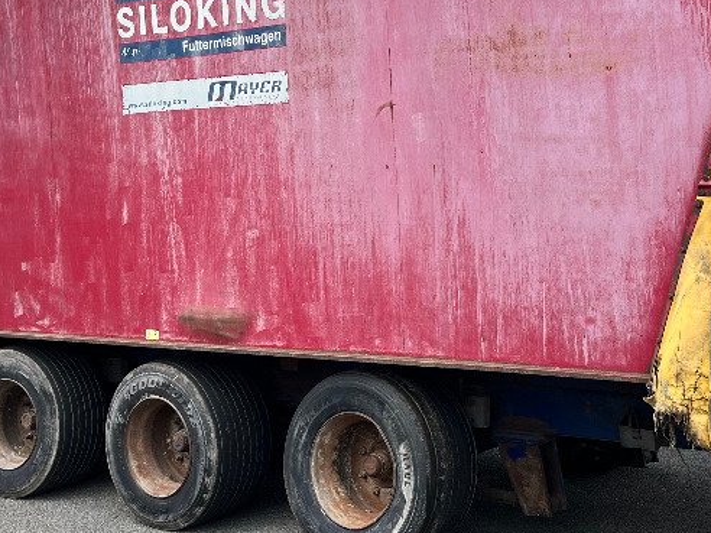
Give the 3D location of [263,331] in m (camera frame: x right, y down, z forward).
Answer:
(-0.44, 0.31, 5.99)

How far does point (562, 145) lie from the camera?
476cm

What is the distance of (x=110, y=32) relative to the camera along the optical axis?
6.56m

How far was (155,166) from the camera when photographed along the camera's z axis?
6.43m

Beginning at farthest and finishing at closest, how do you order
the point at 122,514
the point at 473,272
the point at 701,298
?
the point at 122,514 > the point at 473,272 > the point at 701,298

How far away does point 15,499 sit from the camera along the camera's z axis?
7.41m

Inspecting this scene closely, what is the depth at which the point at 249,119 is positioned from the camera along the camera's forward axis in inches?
235

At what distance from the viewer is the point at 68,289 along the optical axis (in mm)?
6924

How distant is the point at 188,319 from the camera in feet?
20.8

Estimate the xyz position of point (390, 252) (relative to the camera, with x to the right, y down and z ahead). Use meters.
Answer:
(0.16, -0.07, 5.43)

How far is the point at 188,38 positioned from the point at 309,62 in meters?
0.87

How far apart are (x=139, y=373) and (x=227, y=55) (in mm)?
1800

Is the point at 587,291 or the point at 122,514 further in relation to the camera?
the point at 122,514

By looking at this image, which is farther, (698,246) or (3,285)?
(3,285)

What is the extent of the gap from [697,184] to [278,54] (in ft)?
7.71

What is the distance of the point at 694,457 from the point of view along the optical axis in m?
7.72

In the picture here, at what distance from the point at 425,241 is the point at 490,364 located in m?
0.62

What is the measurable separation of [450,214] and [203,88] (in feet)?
5.59

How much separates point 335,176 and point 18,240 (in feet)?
7.98

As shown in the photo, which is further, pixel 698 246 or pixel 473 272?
pixel 473 272

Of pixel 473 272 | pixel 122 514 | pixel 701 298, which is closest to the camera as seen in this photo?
pixel 701 298

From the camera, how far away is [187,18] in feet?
20.3

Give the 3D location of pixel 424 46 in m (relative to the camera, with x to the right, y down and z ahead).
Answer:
(0.30, -0.98, 5.21)
